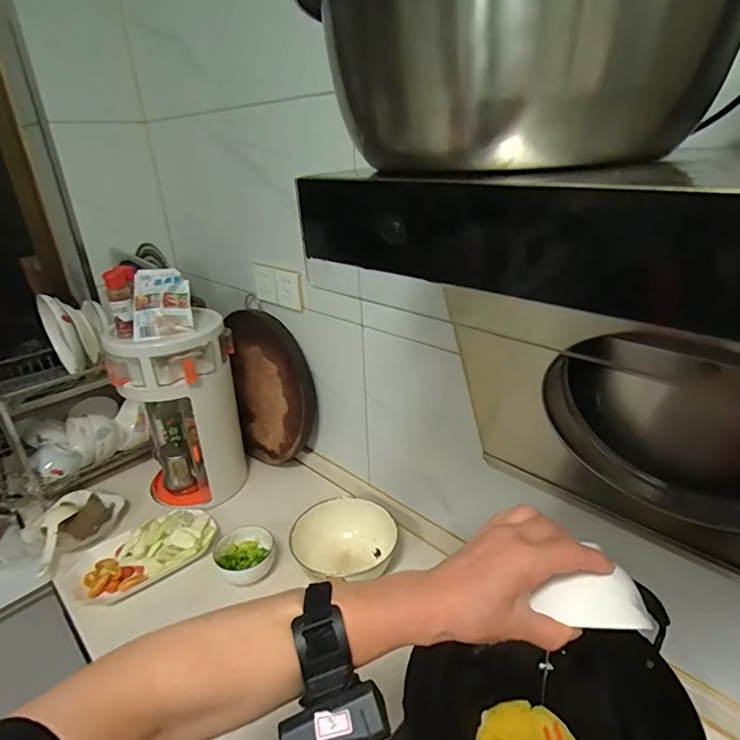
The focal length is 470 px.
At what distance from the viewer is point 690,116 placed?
0.28m

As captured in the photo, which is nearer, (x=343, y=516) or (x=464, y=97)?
(x=464, y=97)

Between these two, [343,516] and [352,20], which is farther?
[343,516]

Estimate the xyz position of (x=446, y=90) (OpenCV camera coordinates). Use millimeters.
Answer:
(47, -174, 293)

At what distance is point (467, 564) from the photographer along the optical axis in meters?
0.37

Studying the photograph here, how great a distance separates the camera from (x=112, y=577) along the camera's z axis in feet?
2.88

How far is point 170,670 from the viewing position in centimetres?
29.8

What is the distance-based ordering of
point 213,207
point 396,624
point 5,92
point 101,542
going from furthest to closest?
point 213,207, point 5,92, point 101,542, point 396,624

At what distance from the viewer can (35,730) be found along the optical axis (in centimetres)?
24.8

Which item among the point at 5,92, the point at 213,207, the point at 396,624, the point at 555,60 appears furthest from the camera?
the point at 213,207

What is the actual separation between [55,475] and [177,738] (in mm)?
933

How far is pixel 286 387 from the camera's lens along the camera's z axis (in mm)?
1091

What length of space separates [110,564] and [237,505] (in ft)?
0.90

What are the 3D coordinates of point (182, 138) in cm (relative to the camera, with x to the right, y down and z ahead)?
(-48.0, -59.4, 121.0)

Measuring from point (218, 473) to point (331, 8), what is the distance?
97.5cm

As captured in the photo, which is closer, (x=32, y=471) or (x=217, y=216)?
(x=32, y=471)

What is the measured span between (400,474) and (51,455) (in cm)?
78.3

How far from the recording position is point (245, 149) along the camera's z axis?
4.531 feet

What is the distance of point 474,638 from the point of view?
35.2 cm

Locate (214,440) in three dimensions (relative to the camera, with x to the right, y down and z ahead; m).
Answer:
(-0.351, 0.160, 1.066)

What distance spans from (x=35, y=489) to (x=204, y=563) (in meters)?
0.44

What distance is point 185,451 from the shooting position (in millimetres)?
1085

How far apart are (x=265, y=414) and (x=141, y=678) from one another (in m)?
0.90
